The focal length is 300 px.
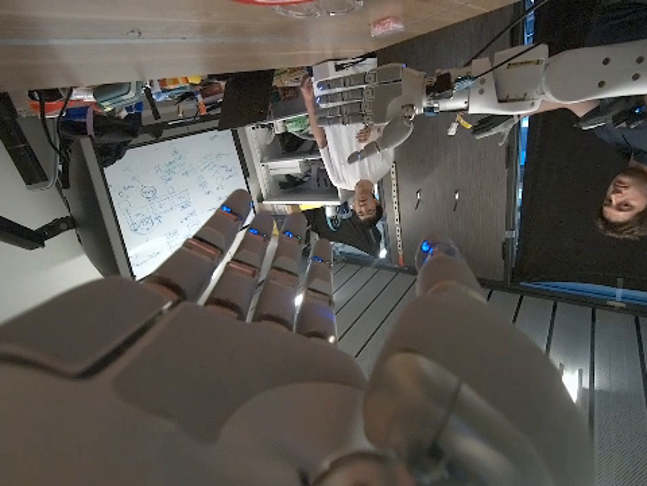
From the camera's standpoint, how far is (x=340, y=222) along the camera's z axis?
2.72 meters

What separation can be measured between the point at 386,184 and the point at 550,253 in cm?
129.3

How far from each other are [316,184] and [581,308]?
2158 mm

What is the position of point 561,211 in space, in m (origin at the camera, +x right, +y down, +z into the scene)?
(1.598, -0.195, 1.977)

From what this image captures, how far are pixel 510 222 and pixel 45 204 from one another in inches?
123.27

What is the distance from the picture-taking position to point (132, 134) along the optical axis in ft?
5.03

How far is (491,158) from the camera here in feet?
6.72

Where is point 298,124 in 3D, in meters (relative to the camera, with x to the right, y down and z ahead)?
(-0.199, -0.880, 2.445)

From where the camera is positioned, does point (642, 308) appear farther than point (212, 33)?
Yes

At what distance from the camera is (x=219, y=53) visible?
585mm

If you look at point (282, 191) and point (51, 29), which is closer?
point (51, 29)

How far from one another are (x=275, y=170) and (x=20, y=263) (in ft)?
5.89

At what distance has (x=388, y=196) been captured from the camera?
258.9 centimetres

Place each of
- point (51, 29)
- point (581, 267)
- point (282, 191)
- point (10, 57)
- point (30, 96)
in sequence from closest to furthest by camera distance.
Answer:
point (51, 29) → point (10, 57) → point (30, 96) → point (581, 267) → point (282, 191)

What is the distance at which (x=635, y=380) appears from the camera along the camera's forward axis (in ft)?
5.13

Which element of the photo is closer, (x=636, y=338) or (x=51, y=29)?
(x=51, y=29)

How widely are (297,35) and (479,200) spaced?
2.00 meters

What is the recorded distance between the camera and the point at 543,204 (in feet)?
6.60

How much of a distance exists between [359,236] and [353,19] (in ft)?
7.31

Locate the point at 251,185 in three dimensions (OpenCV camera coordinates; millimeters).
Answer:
(-636, -466, 2672)

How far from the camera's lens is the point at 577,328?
190.0cm

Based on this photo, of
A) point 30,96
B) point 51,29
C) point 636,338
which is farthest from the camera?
point 636,338

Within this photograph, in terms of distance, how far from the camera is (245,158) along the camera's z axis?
258.5cm
